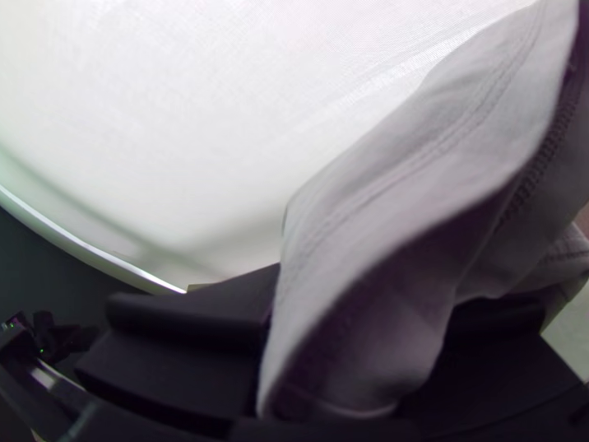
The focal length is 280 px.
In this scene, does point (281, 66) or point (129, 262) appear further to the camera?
point (129, 262)

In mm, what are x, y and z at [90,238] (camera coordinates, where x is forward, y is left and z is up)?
(936, 842, -98)

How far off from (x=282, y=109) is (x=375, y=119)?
10.2 centimetres

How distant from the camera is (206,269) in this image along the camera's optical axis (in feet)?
2.921

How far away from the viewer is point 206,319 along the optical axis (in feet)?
0.143

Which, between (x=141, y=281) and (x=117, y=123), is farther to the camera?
(x=141, y=281)

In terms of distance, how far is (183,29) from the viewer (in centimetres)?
21.0

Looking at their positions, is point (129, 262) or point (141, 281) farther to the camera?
point (141, 281)

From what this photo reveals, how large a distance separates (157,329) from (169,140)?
1.225 ft

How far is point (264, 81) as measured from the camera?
260 mm

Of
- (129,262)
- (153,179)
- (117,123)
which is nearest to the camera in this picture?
(117,123)

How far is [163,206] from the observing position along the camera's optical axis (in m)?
0.541

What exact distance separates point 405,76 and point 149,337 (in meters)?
0.275

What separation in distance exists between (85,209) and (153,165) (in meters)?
0.453

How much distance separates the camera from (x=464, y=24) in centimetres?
16.3

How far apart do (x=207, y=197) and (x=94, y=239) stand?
2.639 feet

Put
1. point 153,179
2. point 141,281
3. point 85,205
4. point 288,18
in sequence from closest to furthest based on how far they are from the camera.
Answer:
point 288,18 → point 153,179 → point 85,205 → point 141,281

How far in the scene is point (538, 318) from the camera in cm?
3.9

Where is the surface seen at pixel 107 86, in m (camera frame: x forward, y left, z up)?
(0.276, 0.250, 0.162)

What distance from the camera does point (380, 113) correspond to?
273 millimetres

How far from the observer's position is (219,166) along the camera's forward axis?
1.299 feet

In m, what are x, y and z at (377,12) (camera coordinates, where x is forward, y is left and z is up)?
(0.177, -0.064, 0.169)

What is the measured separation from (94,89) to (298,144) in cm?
29.7
